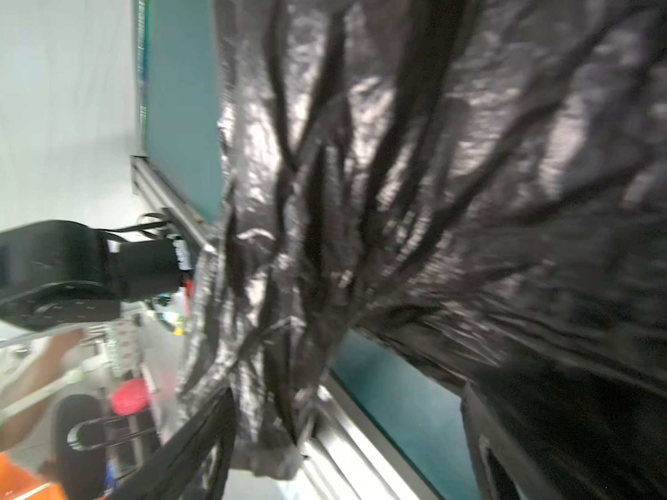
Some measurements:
The image puts point (86, 213) at a depth of 0.520 m.
A string stretched from point (96, 259) to point (440, 399) would measure 0.299 m.
Of point (148, 260) and point (96, 259), the camera is closer to point (96, 259).
Point (183, 168) is more remote from the camera than point (558, 394) by 0.257 m.
The range from the camera to point (440, 399) is 0.124 m.
